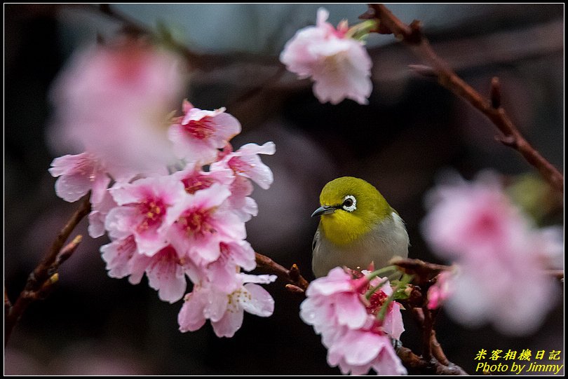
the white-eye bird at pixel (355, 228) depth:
424 mm
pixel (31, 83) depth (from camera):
541 mm
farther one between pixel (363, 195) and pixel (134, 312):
pixel (134, 312)
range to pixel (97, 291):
561 mm
